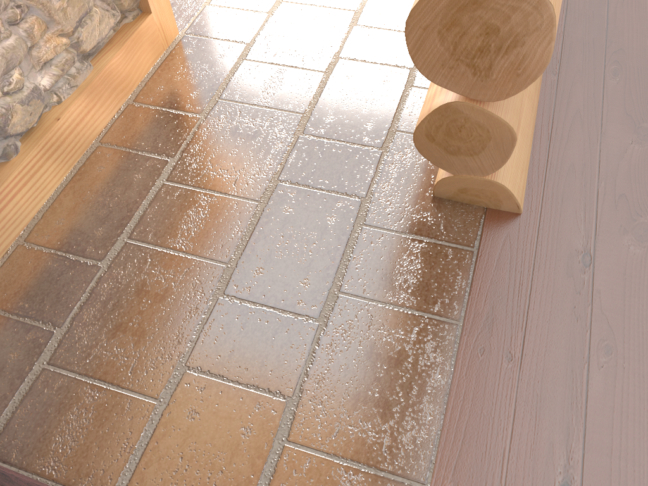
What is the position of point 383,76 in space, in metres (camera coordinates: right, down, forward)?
(0.27, -0.76, 2.56)

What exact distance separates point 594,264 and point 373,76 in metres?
1.27

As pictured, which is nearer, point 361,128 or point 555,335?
point 555,335

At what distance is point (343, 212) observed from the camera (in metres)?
2.10

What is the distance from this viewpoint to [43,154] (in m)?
2.14

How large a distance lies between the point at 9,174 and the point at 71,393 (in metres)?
0.84

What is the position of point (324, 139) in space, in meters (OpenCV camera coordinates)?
(0.00, -0.43, 2.33)

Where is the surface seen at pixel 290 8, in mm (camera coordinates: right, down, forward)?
(-177, -1225, 2932)

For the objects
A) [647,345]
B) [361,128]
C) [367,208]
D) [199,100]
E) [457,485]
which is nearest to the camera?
[457,485]

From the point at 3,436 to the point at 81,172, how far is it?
1.07 meters

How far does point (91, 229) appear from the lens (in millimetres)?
2112

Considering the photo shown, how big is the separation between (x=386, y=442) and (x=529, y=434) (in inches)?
15.9

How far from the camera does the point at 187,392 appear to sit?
1710mm

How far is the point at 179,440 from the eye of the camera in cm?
162

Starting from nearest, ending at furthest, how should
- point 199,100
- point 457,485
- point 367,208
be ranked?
point 457,485, point 367,208, point 199,100

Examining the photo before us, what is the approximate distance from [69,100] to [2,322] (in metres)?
0.91

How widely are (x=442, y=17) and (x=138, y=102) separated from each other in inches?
60.4

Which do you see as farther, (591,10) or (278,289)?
(591,10)

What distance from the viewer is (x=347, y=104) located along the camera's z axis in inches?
96.8

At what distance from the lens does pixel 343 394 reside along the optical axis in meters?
1.68

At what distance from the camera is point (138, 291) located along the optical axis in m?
1.94

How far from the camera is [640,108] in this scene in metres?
2.35
